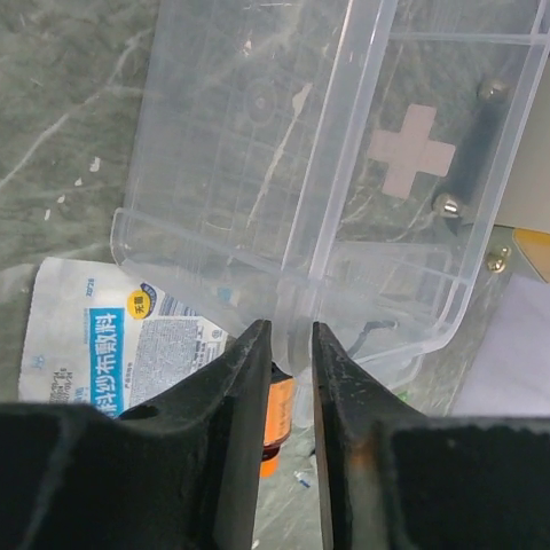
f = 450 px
<question>The brown bottle, left or right of the fingertips, and how much?</question>
<answer>It's 2.2 cm left.</answer>
<question>The white packet, left or right of the fingertips, and how much?</question>
<answer>It's 9.9 cm left.</answer>
<question>Would the brown bottle remain out ahead of the end effector after it moves 6 cm forward? Return a boolean.</question>
<answer>False</answer>
